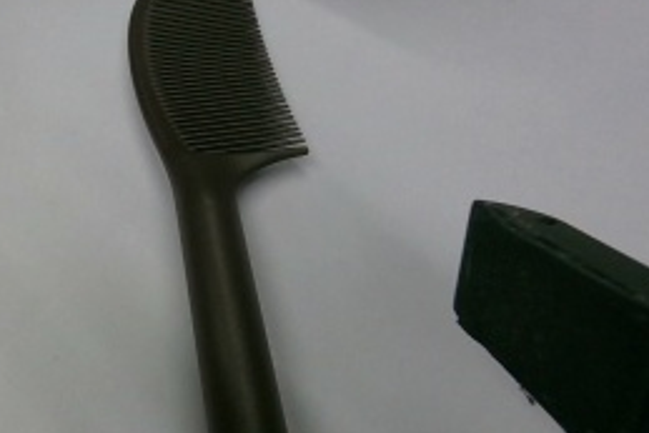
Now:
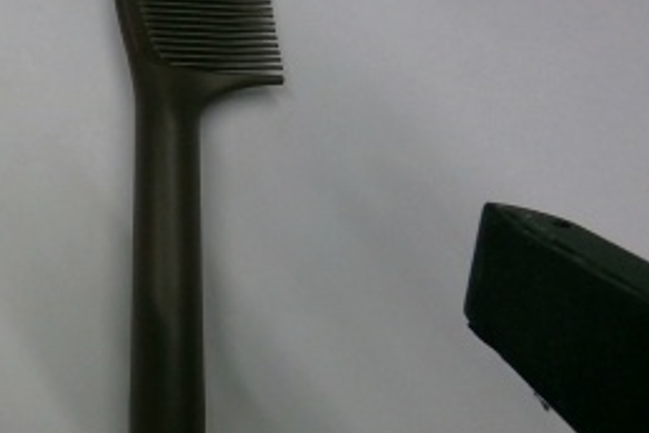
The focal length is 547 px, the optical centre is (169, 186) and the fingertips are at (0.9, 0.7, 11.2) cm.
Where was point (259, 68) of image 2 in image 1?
[283, 144]
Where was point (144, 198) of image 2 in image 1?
[195, 275]
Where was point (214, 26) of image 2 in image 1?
[235, 116]
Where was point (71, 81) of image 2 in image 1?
[111, 187]
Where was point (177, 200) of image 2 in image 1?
[228, 269]
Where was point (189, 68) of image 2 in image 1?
[218, 154]
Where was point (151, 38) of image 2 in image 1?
[179, 135]
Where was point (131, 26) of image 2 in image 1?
[159, 127]
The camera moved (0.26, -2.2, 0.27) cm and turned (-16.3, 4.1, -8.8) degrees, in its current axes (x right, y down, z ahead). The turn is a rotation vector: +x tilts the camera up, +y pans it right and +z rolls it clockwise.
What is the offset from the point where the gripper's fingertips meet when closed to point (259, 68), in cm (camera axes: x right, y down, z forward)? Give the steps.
Match in image 1: (283, 144)
Lens distortion: small
With the camera's turn undone = (283, 144) rotated by (16.3, -4.1, 8.8) degrees = (266, -2)
Disparity in y = -2 − 68 = -70 px
Pixels from centre = -2 − 186 = -188 px
Depth = (focal length × move down − pixels from centre × move ahead) ÷ disparity = (547 × (-2.2) − (-188) × 0.27) ÷ (-70) = (-1203.4 − (-50.76)) ÷ (-70) = -1152.64 ÷ (-70) = 16.5 cm
Right of the camera = (x − centre x) × depth ÷ focal length = (259 − 169) × 16.5 ÷ 547 = 2.7 cm
Down from the camera = (y − centre y) × depth ÷ focal length = (68 − 186) × 16.5 ÷ 547 = -3.6 cm
From the fingertips = (right, down, depth) − fingertips = (2.7, -3.6, 16.5) − (0.9, 0.7, 11.2) = (1.8, -4.3, 5.3) cm
Would the fingertips close on that exact spot? no
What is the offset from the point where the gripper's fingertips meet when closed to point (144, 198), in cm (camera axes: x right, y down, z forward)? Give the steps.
Match in image 1: (195, 275)
Lens distortion: small
With the camera's turn undone = (195, 275) rotated by (16.3, -4.1, 8.8) degrees = (154, 119)
Disparity in y = 119 − 198 = -79 px
Pixels from centre = 119 − 186 = -67 px
Depth = (focal length × move down − pixels from centre × move ahead) ÷ disparity = (547 × (-2.2) − (-67) × 0.27) ÷ (-79) = (-1203.4 − (-18.09)) ÷ (-79) = -1185.31 ÷ (-79) = 15.0 cm
Right of the camera = (x − centre x) × depth ÷ focal length = (144 − 169) × 15.0 ÷ 547 = -0.7 cm
Down from the camera = (y − centre y) × depth ÷ focal length = (198 − 186) × 15.0 ÷ 547 = 0.3 cm
From the fingertips = (right, down, depth) − fingertips = (-0.7, 0.3, 15.0) − (0.9, 0.7, 11.2) = (-1.6, -0.4, 3.8) cm
Would the fingertips close on that exact spot? no
